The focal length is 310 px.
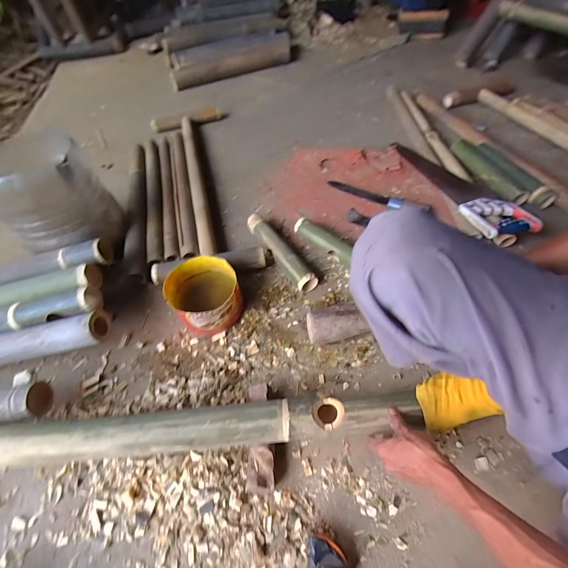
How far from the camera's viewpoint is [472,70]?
1.186 meters

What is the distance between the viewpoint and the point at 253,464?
1.677 ft

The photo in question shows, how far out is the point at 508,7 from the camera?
3.368ft

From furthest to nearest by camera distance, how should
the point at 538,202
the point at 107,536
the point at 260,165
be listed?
the point at 260,165, the point at 538,202, the point at 107,536

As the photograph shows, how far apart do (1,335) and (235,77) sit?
1327mm

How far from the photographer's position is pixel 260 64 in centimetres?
141.2

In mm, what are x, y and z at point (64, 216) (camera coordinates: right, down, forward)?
(-489, -149, 699)

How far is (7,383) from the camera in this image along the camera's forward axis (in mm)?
663

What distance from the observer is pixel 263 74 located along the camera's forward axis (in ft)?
4.606

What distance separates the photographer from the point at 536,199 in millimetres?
794

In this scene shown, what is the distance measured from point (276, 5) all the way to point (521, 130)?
1.291 meters

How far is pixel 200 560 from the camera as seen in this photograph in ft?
1.521

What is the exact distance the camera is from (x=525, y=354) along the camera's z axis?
0.293 metres

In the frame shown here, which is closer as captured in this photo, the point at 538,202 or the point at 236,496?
the point at 236,496

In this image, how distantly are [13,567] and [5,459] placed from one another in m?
0.160

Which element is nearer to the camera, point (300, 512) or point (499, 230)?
point (300, 512)

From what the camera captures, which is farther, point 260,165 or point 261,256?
point 260,165

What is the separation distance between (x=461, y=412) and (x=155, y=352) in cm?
58.5

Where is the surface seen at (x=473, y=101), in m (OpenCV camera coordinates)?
(0.662, -0.638, 1.099)

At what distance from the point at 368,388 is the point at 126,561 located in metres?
0.469

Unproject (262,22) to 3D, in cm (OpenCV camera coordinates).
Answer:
(-9.8, -121.1, 145.2)

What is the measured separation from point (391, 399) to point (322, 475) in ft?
0.556

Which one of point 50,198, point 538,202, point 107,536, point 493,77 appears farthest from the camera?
point 493,77
